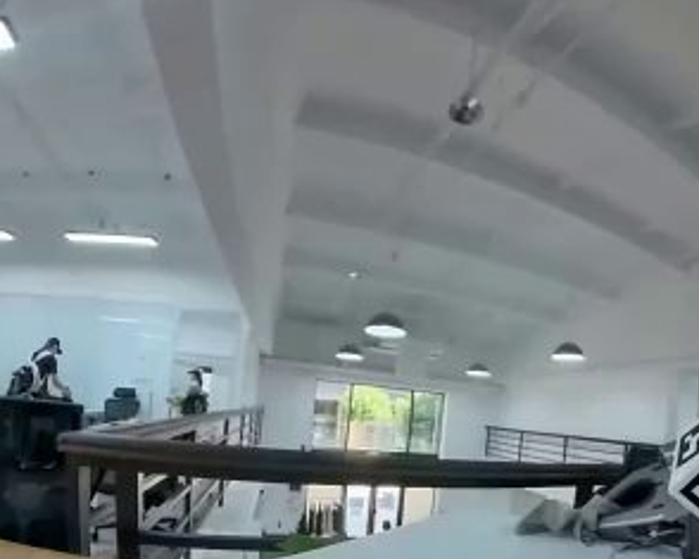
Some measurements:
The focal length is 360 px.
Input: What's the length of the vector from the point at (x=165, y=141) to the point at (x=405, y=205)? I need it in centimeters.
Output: 276.7
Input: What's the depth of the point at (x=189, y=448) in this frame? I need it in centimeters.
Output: 80.6
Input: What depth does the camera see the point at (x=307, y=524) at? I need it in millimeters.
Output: 6608
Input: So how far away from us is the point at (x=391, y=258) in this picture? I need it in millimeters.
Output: 5498
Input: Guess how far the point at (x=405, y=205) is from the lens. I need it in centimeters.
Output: 455.5
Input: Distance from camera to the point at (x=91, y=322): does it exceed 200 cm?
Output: yes
